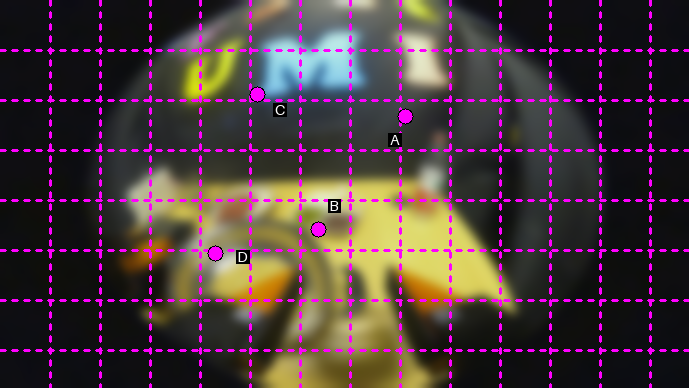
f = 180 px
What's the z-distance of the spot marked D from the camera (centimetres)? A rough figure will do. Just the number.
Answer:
25
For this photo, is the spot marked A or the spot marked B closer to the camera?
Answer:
spot marked B
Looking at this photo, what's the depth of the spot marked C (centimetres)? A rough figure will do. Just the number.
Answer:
44
